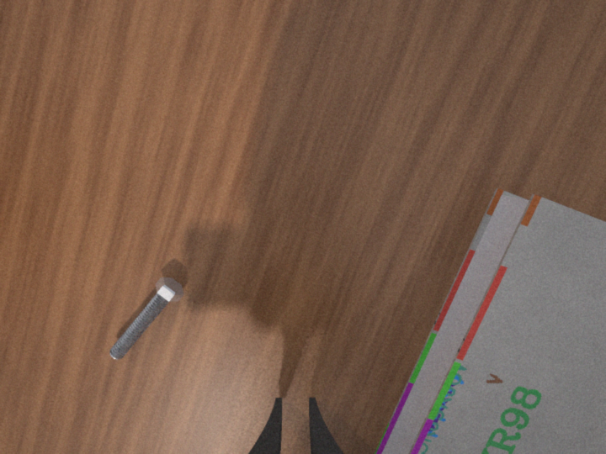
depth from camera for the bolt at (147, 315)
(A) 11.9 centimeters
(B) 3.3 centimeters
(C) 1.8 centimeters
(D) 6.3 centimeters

(A) 11.9 centimeters

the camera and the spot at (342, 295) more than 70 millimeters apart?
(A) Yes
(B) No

(A) Yes

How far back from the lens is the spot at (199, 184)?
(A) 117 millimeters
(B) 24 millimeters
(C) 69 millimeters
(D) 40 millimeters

(A) 117 millimeters

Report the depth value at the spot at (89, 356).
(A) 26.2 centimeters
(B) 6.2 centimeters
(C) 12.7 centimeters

(C) 12.7 centimeters

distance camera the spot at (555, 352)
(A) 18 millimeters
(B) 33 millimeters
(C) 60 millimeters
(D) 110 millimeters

(D) 110 millimeters

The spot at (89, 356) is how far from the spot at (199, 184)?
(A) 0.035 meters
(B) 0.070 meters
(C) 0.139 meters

(B) 0.070 meters

